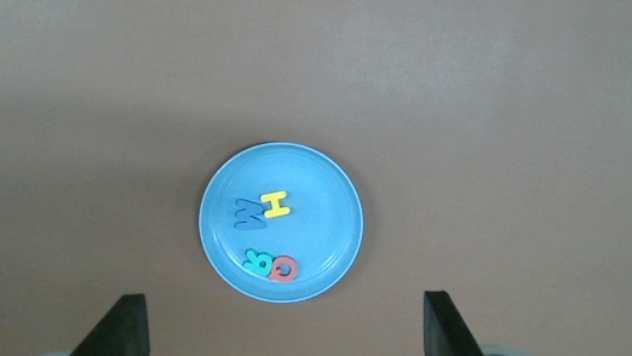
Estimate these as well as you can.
how far left-right is the blue plate at x=281, y=216 relative to the hand
Answer in a sentence. With respect to the gripper tips, the lateral displacement of the blue plate at x=281, y=216 is 3.0 centimeters to the left.
What's the remaining forward stroke to the blue plate at x=281, y=216? Answer in a sentence. Depth-wise, along the approach, the blue plate at x=281, y=216 lies in front of the fingers by 40.8 centimeters.
